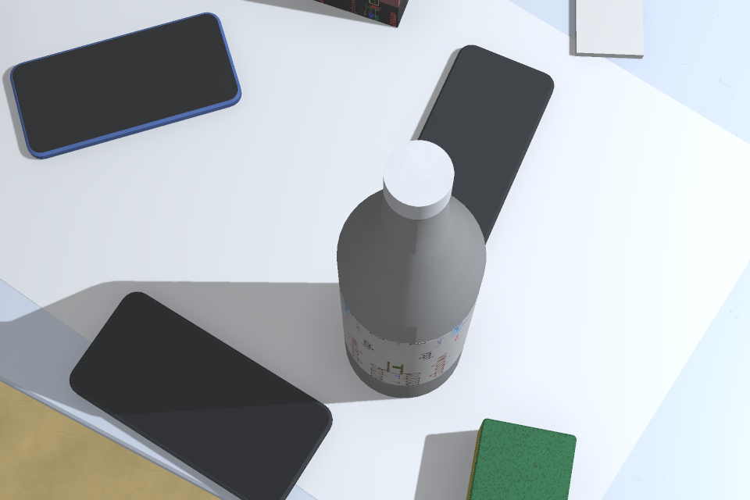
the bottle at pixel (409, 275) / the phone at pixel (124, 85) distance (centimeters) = 34.7
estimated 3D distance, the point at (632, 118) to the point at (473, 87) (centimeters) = 11.1
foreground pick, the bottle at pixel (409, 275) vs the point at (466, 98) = bottle at pixel (409, 275)
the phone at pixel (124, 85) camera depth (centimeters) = 87.3
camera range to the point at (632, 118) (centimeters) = 87.5
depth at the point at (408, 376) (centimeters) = 75.4
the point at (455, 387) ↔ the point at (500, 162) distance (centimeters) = 15.4
